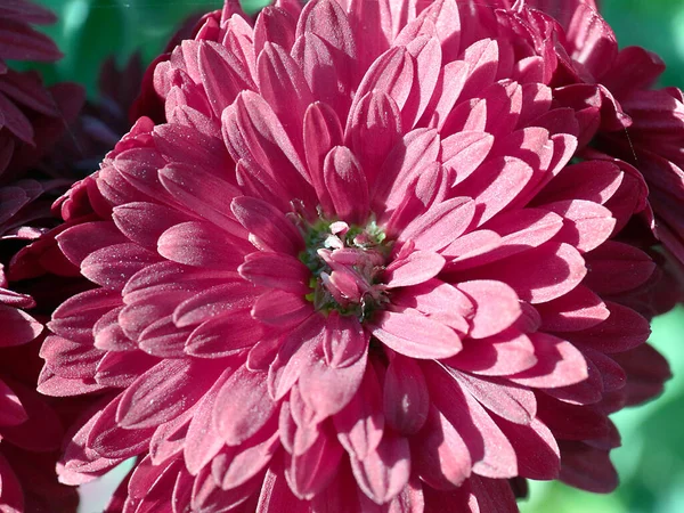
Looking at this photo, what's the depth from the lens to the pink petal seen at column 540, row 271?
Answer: 13.8 cm
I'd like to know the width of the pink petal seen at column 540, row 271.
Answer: 0.7 cm
